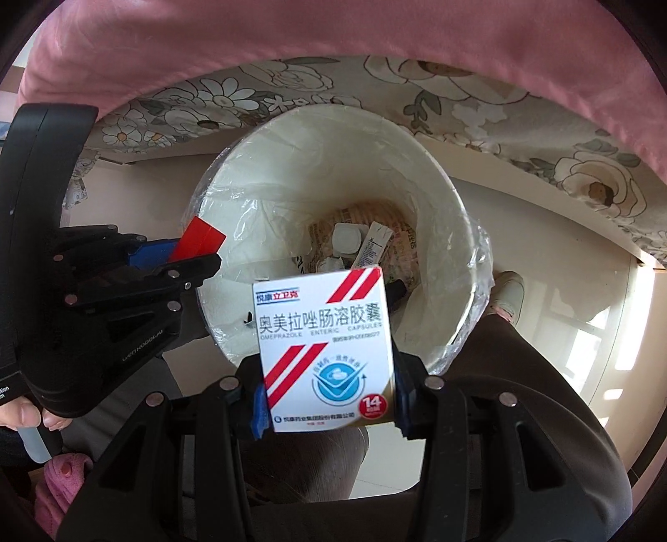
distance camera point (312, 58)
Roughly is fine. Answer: roughly 98 mm
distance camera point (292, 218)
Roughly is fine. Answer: roughly 358 mm
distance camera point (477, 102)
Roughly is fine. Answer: roughly 97 mm
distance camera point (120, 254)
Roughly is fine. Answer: roughly 121 mm
